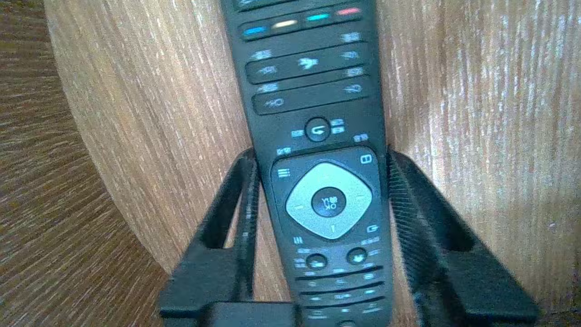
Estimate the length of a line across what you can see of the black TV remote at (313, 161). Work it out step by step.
Actual size ≈ 4.5 cm
Endpoints: (259, 166), (385, 156)
Apparent size = √((385 − 259)² + (166 − 156)²) = 126 px
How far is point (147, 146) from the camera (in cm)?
13.0
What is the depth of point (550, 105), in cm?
10.8
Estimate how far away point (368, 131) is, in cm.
10.0
